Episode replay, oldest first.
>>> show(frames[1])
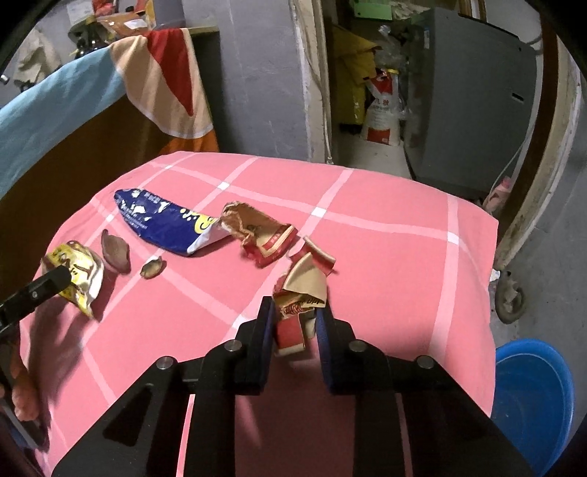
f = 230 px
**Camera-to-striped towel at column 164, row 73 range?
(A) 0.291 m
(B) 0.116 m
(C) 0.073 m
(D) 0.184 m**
(A)

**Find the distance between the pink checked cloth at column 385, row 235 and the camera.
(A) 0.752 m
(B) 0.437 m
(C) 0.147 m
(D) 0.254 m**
(C)

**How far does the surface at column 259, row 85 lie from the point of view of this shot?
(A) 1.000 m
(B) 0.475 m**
(B)

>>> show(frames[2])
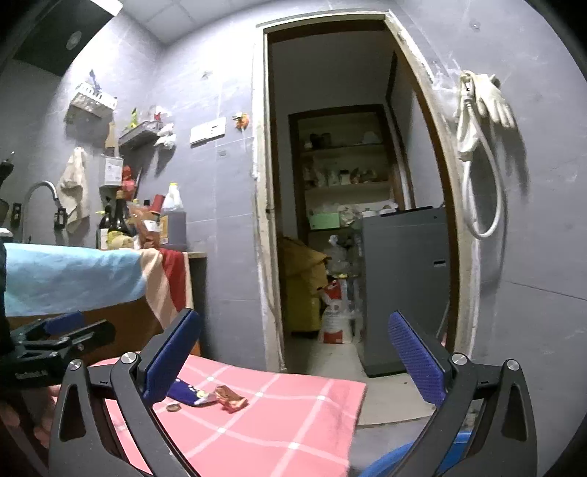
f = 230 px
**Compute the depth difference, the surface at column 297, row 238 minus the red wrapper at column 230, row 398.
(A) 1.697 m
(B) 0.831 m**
(A)

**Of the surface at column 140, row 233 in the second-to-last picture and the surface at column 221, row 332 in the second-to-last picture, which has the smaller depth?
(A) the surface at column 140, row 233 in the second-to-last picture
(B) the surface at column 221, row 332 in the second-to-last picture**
(B)

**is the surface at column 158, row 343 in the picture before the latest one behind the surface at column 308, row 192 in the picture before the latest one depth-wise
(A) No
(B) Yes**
(A)

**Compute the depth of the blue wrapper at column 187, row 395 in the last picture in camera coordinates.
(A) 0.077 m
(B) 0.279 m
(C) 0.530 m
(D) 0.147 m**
(B)

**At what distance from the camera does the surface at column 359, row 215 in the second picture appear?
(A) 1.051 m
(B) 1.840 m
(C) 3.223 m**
(B)

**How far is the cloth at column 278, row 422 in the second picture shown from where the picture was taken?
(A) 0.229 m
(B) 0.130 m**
(A)

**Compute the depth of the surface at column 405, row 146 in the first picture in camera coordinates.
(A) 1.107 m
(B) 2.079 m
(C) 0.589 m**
(A)

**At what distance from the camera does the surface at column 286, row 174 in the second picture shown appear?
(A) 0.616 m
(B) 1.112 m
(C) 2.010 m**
(C)

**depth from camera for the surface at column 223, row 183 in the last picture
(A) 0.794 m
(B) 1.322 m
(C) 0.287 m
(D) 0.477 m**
(A)

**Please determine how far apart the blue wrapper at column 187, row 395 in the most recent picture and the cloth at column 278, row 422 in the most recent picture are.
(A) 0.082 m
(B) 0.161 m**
(B)

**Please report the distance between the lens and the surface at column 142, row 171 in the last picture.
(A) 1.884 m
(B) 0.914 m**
(B)

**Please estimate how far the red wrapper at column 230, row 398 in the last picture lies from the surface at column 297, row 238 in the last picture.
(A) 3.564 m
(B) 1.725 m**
(B)

